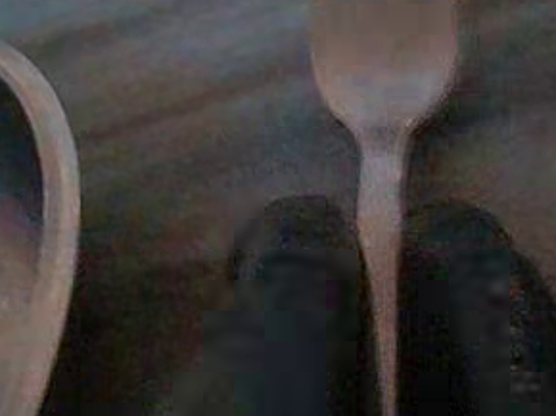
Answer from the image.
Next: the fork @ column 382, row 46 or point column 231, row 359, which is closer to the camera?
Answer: Point column 231, row 359.
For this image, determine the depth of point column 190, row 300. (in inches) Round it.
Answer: ~4 inches.
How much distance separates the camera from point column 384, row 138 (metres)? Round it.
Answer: ~0.12 metres.
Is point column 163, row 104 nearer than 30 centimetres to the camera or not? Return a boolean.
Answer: True
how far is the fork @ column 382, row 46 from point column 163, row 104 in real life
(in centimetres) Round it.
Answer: ~4 centimetres.
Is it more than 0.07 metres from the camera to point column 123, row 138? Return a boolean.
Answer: True
